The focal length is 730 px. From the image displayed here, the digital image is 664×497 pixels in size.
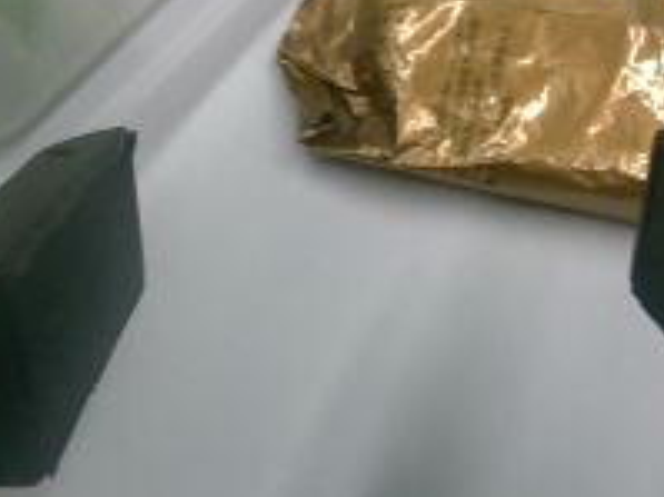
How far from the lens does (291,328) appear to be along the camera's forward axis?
15.8 centimetres

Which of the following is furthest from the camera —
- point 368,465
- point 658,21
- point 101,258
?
point 658,21

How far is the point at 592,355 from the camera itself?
0.154 m

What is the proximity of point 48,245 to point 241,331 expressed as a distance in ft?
0.269

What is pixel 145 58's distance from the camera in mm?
199

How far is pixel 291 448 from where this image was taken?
5.69 inches

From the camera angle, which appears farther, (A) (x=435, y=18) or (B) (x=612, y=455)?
(A) (x=435, y=18)

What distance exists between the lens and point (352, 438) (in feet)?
0.477

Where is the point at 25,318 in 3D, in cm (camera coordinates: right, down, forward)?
(-3.1, 0.7, 7.4)

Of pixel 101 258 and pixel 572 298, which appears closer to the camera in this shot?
pixel 101 258

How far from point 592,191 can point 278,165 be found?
0.075 metres

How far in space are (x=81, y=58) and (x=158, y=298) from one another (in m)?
0.069

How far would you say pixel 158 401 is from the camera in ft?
0.491

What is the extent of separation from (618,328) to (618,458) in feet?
0.093

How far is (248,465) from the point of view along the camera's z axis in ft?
0.470

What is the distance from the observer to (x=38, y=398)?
3.01 inches

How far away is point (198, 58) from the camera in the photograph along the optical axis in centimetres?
19.9

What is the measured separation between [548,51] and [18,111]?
5.05 inches

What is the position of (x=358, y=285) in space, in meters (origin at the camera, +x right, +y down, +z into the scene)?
(0.006, 0.008, 0.163)

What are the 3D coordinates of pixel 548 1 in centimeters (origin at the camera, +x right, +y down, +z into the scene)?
(5.2, -5.9, 16.9)

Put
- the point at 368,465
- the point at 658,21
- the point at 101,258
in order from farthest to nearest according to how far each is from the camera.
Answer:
the point at 658,21
the point at 368,465
the point at 101,258

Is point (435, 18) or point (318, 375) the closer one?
point (318, 375)

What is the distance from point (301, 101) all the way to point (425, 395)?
3.12 inches
